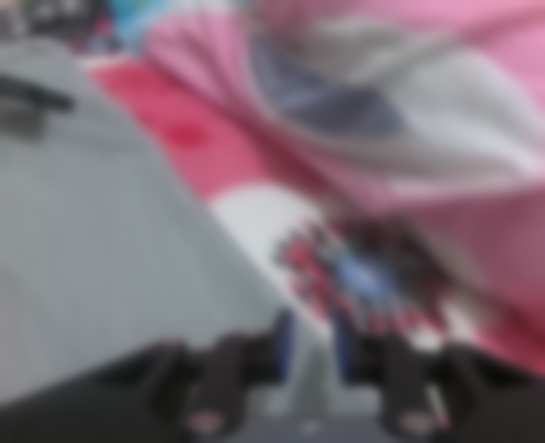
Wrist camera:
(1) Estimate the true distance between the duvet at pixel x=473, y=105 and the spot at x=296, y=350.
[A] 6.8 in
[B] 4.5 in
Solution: A
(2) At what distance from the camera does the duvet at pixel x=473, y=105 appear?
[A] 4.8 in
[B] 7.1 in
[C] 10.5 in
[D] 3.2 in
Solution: B
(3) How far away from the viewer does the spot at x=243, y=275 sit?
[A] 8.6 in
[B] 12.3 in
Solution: A
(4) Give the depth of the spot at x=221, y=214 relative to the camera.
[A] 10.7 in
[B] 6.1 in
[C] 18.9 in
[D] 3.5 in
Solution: A
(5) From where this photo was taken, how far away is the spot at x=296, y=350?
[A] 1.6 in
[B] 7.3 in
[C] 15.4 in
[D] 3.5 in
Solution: B
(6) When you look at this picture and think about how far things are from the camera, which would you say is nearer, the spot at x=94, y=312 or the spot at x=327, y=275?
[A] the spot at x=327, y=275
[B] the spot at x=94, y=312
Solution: B
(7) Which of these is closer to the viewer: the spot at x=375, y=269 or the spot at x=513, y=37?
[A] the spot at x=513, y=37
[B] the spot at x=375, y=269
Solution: A
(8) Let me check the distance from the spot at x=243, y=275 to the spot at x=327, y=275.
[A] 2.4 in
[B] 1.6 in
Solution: A
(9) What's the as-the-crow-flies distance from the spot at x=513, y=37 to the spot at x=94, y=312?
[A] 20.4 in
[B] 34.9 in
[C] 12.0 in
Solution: C
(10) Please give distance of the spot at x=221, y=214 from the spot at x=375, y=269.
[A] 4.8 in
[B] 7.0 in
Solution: A
